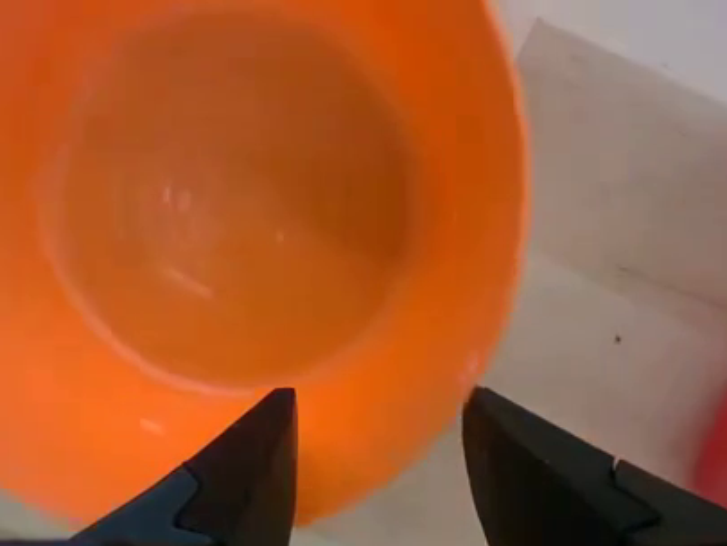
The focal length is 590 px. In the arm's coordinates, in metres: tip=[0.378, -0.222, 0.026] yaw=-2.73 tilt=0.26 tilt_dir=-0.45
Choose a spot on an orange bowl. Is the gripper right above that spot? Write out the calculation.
Orange bowl: pixel (171, 200)
Where the gripper would land: (394, 417)
Offset right in the image ≈ -0.056 m
Offset up in the image ≈ 0.041 m
Image right, in the arm's axes = (cos(yaw), sin(yaw)) = (cos(-2.73), sin(-2.73)) = (-0.916, -0.400)
Image up, in the arm's axes = (-sin(yaw), cos(yaw)) = (0.400, -0.916)
Move = offset right × image right + offset up × image up = -0.056 × (-0.916, -0.400) + 0.041 × (0.400, -0.916) = (0.068, -0.015) m
New position = tip + move = (0.378, -0.222) + (0.068, -0.015) = (0.446, -0.237) m
Distance to move = √(0.068² + (-0.015)²) = 0.070 m
Lined up (within 0.02 m)? 0.070 ≥ 0.02, so no
